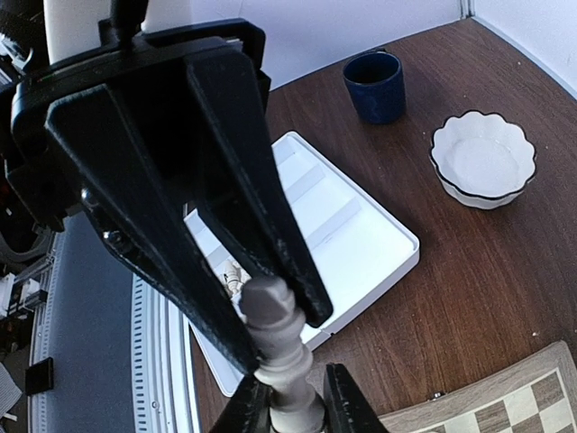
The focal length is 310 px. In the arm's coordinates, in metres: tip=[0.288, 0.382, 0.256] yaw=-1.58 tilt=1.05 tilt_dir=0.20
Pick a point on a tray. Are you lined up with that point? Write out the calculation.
Tray: at (363, 250)
Going straight down, the gripper lands at: (298, 377)
Offset right in the image ≈ 0.001 m
Offset up in the image ≈ 0.160 m
Image right, in the arm's axes = (cos(yaw), sin(yaw)) = (cos(-1.58), sin(-1.58)) = (-0.009, -1.000)
Image up, in the arm's axes = (-sin(yaw), cos(yaw)) = (1.000, -0.009)
Move = offset right × image right + offset up × image up = 0.001 × (-0.009, -1.000) + 0.160 × (1.000, -0.009) = (0.160, -0.002) m
Target = tip + move = (0.288, 0.382) + (0.160, -0.002) = (0.448, 0.380) m
Distance to move = √(0.160² + (-0.002)²) = 0.160 m
Lined up (within 0.02 m)? 0.160 ≥ 0.02, so no
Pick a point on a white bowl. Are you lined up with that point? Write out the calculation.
White bowl: at (481, 153)
Going straight down, the gripper lands at: (298, 377)
Offset right in the image ≈ 0.186 m
Offset up in the image ≈ 0.256 m
Image right, in the arm's axes = (cos(yaw), sin(yaw)) = (cos(-1.58), sin(-1.58)) = (-0.009, -1.000)
Image up, in the arm's axes = (-sin(yaw), cos(yaw)) = (1.000, -0.009)
Move = offset right × image right + offset up × image up = 0.186 × (-0.009, -1.000) + 0.256 × (1.000, -0.009) = (0.254, -0.188) m
Target = tip + move = (0.288, 0.382) + (0.254, -0.188) = (0.542, 0.194) m
Distance to move = √(0.254² + (-0.188)²) = 0.316 m
Lined up (within 0.02 m)? 0.316 ≥ 0.02, so no
